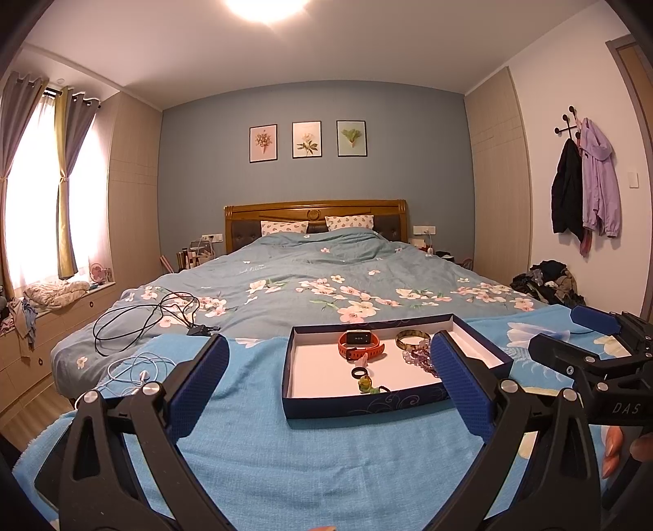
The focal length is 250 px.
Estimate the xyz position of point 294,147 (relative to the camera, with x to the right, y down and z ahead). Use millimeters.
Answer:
(-348, -1152, 2308)

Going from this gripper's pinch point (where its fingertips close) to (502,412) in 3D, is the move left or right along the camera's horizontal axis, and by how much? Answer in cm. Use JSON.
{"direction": "right", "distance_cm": 5.3}

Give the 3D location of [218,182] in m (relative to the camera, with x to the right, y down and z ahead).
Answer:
(-1.158, -0.846, 2.357)

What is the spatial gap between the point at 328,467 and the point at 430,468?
9.2 cm

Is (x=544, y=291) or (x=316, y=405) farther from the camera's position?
(x=544, y=291)

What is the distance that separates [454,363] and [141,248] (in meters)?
2.893

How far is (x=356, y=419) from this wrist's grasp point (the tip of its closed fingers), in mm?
172

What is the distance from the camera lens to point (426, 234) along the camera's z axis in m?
2.483

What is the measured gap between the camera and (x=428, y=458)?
16.7cm

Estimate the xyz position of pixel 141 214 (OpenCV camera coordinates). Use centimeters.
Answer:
(-199.9, -52.3, 209.1)

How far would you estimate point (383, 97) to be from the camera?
2211 mm

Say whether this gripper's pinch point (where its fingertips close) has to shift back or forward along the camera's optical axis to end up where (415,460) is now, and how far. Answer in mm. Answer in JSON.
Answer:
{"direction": "forward", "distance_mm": 37}

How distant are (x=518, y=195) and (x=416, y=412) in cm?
225.7

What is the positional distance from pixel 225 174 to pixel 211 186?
0.666ft

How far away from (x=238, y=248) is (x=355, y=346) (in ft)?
7.221

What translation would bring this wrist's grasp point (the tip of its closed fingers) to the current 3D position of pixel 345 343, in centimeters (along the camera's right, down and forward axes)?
(2.8, 9.9, 27.4)

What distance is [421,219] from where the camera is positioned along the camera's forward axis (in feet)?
8.059

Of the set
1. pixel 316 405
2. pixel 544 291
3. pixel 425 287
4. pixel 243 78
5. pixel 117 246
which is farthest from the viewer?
pixel 243 78

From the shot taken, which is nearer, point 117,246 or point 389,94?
point 117,246

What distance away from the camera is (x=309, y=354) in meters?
0.377

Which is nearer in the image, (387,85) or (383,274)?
(383,274)

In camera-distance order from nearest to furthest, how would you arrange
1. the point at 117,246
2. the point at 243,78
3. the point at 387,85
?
1. the point at 117,246
2. the point at 243,78
3. the point at 387,85

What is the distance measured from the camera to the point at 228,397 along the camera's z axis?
261mm

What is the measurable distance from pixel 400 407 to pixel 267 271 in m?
0.958

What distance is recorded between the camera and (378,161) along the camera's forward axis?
2343 millimetres

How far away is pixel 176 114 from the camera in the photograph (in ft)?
7.148

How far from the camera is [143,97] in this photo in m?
1.698
